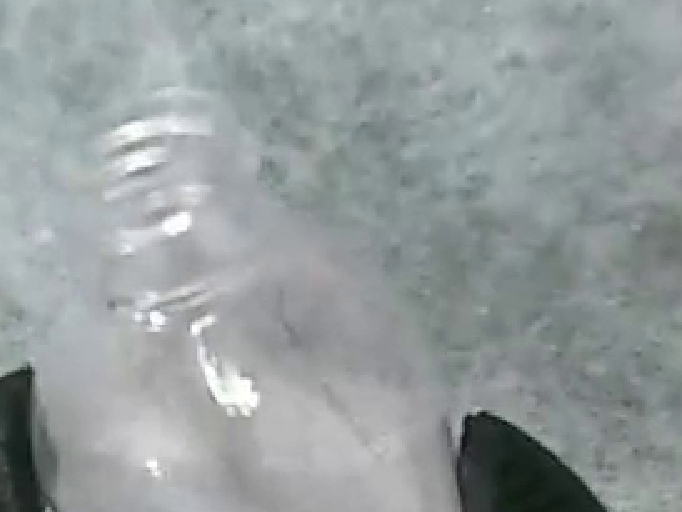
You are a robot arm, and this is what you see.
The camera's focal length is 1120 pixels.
At what distance from the camera does the spot at [543, 191] appear? Close to 0.123 m.
Give the depth of the spot at [565, 355] relative to the camera. The spot at [565, 355] sits about 0.135 m away.
Need depth of the spot at [303, 131] from the camera. It's about 0.120 m away.
Give me the range from the camera to the spot at [355, 148]. It's about 0.121 m away.
Less than 0.2 m from the camera: is that where the spot at [173, 63] is? Reply YES or NO. YES
